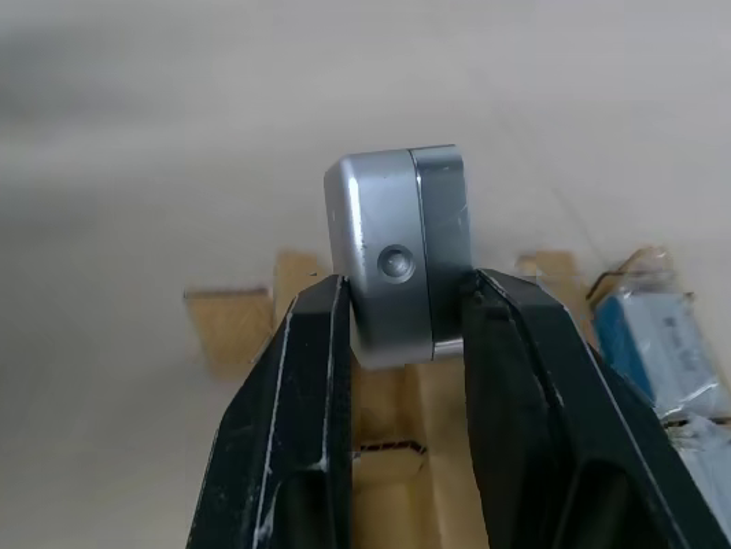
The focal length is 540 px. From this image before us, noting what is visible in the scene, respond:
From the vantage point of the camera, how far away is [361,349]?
0.099m

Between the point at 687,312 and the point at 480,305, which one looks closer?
the point at 480,305

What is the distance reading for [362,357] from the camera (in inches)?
3.92

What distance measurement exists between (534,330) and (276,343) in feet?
0.110

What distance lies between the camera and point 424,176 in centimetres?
9.2

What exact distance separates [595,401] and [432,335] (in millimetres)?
38

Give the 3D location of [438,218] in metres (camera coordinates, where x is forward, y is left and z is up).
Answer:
(0.093, -0.012, 0.010)

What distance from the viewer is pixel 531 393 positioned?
6.5 centimetres

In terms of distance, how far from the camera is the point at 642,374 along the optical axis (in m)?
0.165

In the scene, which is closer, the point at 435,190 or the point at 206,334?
the point at 435,190

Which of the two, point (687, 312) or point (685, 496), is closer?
point (685, 496)

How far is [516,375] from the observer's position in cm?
6.7

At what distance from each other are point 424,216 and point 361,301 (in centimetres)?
1.8

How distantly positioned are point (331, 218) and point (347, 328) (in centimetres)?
2.7

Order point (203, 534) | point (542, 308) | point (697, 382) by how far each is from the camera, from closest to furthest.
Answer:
point (203, 534)
point (542, 308)
point (697, 382)

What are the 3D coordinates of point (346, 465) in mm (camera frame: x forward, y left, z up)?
(63, 2, -22)

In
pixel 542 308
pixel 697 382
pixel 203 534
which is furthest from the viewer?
pixel 697 382

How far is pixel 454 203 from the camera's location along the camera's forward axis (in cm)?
9.4

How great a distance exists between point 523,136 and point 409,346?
208 millimetres

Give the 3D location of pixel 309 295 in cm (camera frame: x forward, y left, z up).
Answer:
(8.5, 0.9, -0.3)

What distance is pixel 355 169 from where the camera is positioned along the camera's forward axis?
91mm

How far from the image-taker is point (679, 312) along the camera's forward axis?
0.177 m

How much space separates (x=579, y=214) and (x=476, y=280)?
17.5 centimetres
